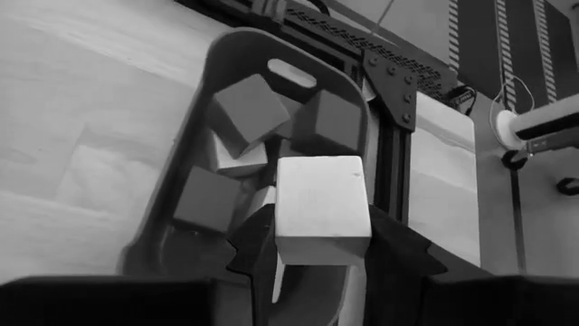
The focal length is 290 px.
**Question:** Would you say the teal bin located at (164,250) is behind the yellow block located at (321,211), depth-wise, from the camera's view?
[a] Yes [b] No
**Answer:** a

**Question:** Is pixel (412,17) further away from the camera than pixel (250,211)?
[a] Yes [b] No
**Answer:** a

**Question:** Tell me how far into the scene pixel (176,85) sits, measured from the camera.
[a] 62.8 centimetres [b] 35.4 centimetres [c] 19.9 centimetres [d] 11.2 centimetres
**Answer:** c

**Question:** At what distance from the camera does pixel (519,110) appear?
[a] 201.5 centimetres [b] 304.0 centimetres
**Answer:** a

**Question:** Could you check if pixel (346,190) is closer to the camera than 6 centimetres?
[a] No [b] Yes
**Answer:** a

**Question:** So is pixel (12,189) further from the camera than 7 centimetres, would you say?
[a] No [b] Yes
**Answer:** b

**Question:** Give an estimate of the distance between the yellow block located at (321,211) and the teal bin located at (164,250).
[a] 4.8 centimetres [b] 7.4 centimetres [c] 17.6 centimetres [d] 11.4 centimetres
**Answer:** d

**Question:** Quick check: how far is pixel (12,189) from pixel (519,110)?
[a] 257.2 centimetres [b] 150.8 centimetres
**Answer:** a

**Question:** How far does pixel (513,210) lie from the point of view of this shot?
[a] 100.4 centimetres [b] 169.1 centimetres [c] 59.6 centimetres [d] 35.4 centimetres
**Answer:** b

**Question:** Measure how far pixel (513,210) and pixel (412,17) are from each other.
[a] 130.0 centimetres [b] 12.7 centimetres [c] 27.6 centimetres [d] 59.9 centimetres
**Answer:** a

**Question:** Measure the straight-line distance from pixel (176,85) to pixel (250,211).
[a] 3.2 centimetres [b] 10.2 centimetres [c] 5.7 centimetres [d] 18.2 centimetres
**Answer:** b

